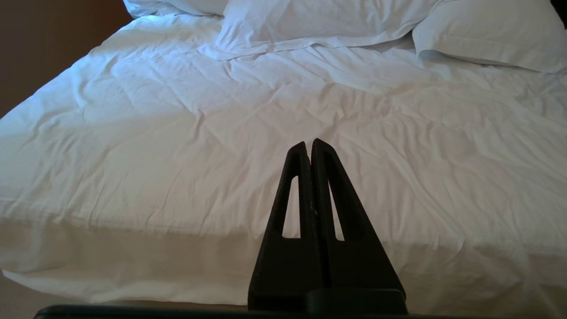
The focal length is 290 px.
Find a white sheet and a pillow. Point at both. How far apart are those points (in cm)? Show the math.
White sheet: at (146, 143), depth ≈ 62.0 cm
Pillow: at (270, 25), depth ≈ 93.2 cm
Difference across the image ≈ 47.6 cm
Depth difference = 93.2 - 62.0 = 31.2 cm
Straight-line distance = sqrt(difference across the image^2 + depth difference^2) = sqrt(47.6^2 + 31.2^2) = 56.9 cm
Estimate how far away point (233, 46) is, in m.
0.953
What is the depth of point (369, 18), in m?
0.915
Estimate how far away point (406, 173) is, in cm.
53.8
